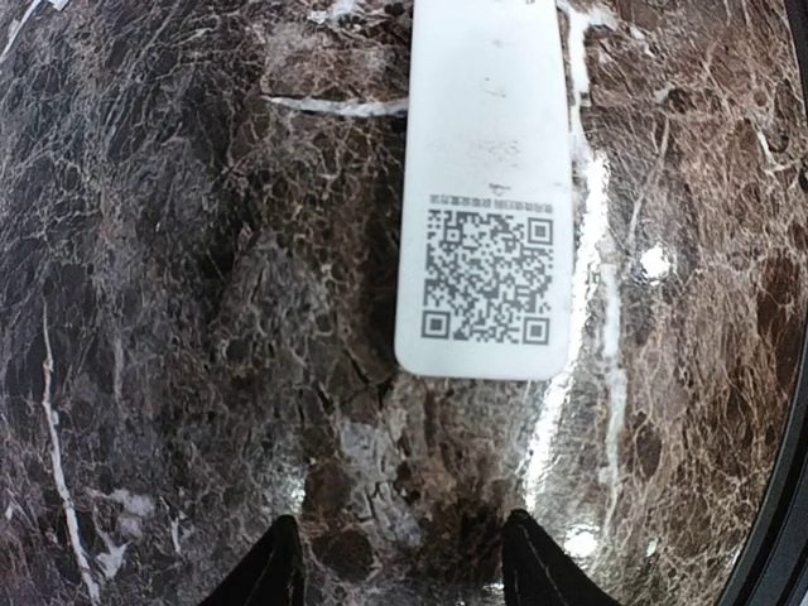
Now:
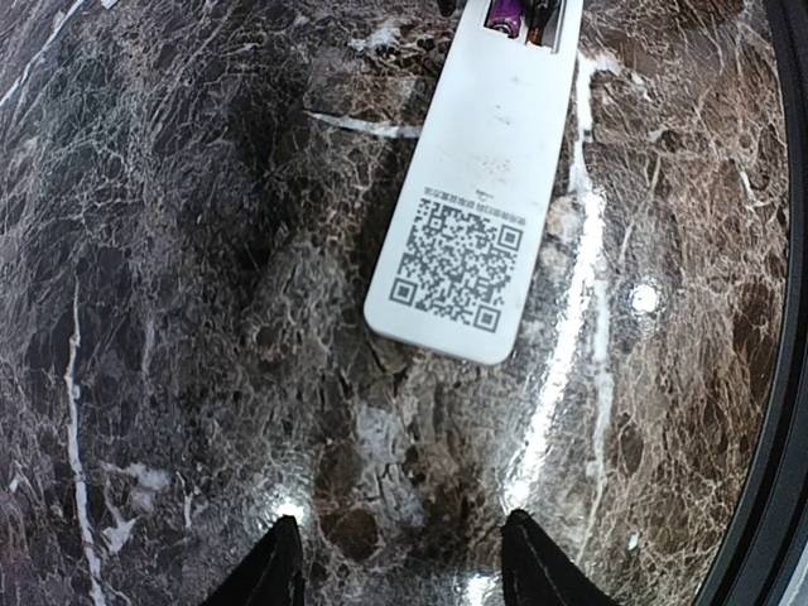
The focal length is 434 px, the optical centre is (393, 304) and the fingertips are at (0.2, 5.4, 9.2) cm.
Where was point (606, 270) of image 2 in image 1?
[614, 252]
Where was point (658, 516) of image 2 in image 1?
[678, 520]
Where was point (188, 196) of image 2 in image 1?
[146, 202]
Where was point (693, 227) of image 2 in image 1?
[710, 198]
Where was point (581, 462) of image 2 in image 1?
[593, 469]
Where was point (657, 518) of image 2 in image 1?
[677, 521]
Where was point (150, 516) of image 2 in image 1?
[140, 542]
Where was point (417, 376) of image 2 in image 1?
[404, 386]
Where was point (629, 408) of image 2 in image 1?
[645, 406]
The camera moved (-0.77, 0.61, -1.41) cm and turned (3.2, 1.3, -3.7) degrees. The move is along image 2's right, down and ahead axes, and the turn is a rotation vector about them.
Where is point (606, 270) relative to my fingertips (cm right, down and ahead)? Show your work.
In image 1: (614, 252)
Lens distortion: significant, but it mostly cancels in the depth
Corrected for the turn = (614, 252) rotated by (-3.2, -1.3, 3.7) degrees = (603, 291)
Disparity in y = 291 − 270 = 21 px
Pixels from centre = 291 − 304 = -13 px
Depth = (focal length × move down − pixels from centre × move ahead) / disparity = (434 × 0.61 − (-13) × (-1.41)) / 21 = (264.74 − 18.33) / 21 = 246.41 / 21 = 11.7 cm
Right of the camera ≈ 6.2 cm
Down from the camera ≈ -1.0 cm
Offset = (right, down, depth) − fingertips = (6.2, -1.0, 11.7) − (0.2, 5.4, 9.2) = (6.0, -6.4, 2.5) cm
Between the fingers? no
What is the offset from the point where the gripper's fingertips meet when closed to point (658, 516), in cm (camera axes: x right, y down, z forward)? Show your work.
In image 1: (678, 520)
Lens distortion: too large to triangulate
Depth by eye ≈ 10.9 cm
Right of the camera ≈ 8.5 cm
Down from the camera ≈ 6.8 cm
Offset = (right, down, depth) − fingertips = (8.5, 6.8, 10.9) − (0.2, 5.4, 9.2) = (8.3, 1.4, 1.7) cm
Between the fingers? no
